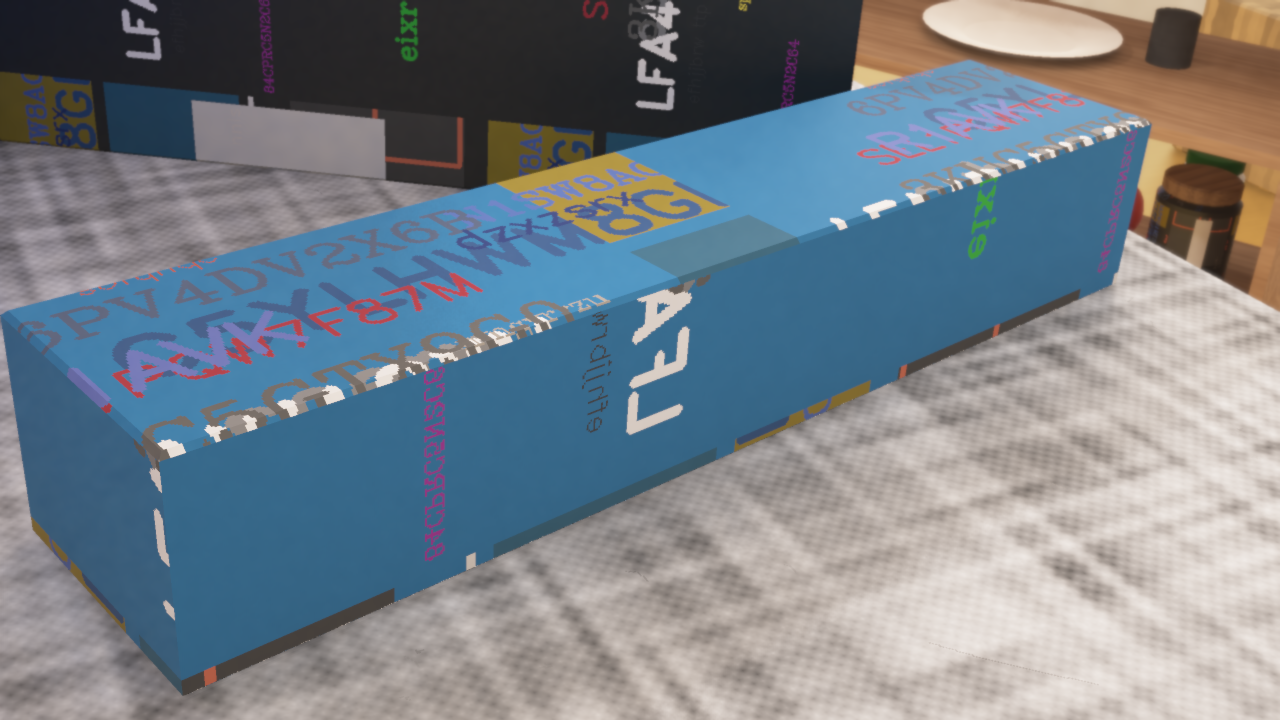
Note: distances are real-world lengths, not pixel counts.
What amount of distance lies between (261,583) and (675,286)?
72mm

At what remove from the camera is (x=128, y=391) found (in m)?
0.189

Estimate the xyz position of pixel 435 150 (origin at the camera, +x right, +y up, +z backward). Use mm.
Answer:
(-45, 46, -340)

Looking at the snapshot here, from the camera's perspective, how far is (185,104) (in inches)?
13.48

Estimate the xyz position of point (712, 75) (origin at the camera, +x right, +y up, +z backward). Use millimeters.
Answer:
(15, 59, -325)

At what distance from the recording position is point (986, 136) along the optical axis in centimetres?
28.9

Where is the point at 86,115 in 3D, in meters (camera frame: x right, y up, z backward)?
(-0.123, 0.054, -0.347)

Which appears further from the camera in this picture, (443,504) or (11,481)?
(11,481)

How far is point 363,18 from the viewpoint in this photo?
328mm

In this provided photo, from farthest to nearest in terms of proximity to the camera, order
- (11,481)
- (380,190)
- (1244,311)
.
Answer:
(380,190)
(1244,311)
(11,481)

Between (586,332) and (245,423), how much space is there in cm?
5.2

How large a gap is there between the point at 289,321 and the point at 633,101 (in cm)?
13.9

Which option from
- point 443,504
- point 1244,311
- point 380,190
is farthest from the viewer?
point 380,190

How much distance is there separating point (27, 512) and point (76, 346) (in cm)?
4.2

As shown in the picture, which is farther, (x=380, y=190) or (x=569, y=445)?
(x=380, y=190)

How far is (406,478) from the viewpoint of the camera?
0.205 m

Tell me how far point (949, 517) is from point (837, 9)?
121 millimetres

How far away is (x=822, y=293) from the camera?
0.252 m

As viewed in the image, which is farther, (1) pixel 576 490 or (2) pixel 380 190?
(2) pixel 380 190

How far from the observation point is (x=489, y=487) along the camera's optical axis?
216 mm

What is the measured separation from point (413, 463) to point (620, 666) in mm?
38

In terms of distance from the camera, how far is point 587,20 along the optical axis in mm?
323

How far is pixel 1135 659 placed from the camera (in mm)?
213
